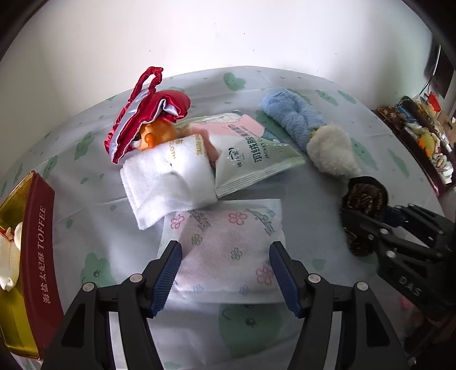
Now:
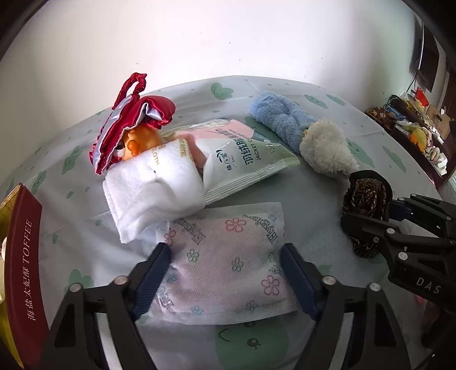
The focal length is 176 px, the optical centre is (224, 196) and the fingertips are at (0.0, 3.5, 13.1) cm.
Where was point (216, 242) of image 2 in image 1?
[219, 231]
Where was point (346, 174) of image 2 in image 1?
[348, 178]
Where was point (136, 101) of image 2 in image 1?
[152, 95]
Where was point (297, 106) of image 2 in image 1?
[307, 105]
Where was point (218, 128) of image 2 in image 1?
[231, 124]
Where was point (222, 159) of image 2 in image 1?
[233, 156]
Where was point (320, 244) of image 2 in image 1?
[317, 239]
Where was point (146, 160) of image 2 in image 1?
[163, 153]
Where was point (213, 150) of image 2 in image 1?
[226, 148]
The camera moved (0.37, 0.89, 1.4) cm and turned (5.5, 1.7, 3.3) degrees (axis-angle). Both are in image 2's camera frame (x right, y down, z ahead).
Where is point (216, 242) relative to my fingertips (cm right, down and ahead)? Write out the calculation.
Same point in image 1: (219, 231)
Lens distortion: small
Corrected for the turn = (219, 231) rotated by (-5.5, -1.7, -3.3) degrees = (216, 249)
Disparity in y = 249 - 242 = 7 px, too small to triangulate
Depth ≈ 11.0 cm
Right of the camera ≈ -0.6 cm
Down from the camera ≈ 3.0 cm
Offset = (right, down, depth) - fingertips = (-0.6, 3.0, 11.0) - (0.0, 3.5, 13.1) = (-0.6, -0.5, -2.1) cm
Between the fingers? maybe
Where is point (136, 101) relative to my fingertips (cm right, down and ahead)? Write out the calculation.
Same point in image 1: (152, 95)
Lens distortion: too large to triangulate
Depth ≈ 12.1 cm
Right of the camera ≈ -7.6 cm
Down from the camera ≈ -8.2 cm
Offset = (right, down, depth) - fingertips = (-7.6, -8.2, 12.1) - (0.0, 3.5, 13.1) = (-7.6, -11.7, -1.0) cm
Between the fingers? no
